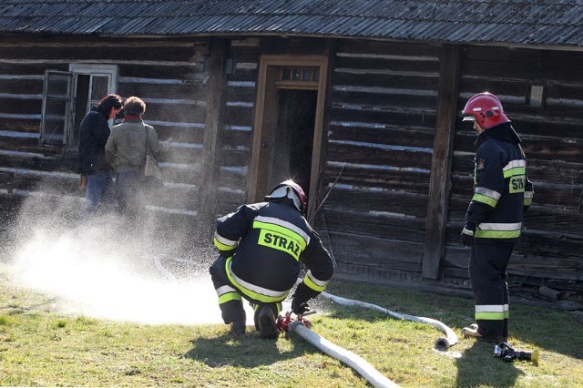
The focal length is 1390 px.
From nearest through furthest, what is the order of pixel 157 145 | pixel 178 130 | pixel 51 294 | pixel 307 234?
pixel 307 234 < pixel 51 294 < pixel 157 145 < pixel 178 130

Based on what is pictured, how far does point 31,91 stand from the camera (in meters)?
22.0

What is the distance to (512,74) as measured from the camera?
16.0m

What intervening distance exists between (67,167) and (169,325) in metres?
10.9

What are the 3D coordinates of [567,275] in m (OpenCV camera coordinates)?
(3.08, 0.91, 15.52)

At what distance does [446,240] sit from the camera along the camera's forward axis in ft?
54.0

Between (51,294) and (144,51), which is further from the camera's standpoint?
(144,51)

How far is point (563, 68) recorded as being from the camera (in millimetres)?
15663

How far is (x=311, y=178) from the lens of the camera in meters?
17.6

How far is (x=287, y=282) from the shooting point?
33.8 ft

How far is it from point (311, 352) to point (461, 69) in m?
7.43

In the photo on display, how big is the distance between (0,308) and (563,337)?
487cm

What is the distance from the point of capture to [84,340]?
975 centimetres

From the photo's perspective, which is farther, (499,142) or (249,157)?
(249,157)

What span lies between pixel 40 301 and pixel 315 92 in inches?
349

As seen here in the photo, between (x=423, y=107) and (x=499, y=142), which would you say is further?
(x=423, y=107)

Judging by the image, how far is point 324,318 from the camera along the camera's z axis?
11.8m

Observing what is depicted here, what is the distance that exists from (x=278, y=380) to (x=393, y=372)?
92 cm

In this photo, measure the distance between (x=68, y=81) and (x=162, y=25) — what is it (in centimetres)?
311

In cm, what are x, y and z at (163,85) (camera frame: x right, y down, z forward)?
(-184, -156, 1997)

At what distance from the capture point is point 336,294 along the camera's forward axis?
14472mm

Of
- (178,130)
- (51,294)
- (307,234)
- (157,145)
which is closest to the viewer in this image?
(307,234)

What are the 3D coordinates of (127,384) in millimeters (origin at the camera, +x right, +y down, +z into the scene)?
(-948, 1106, 8053)
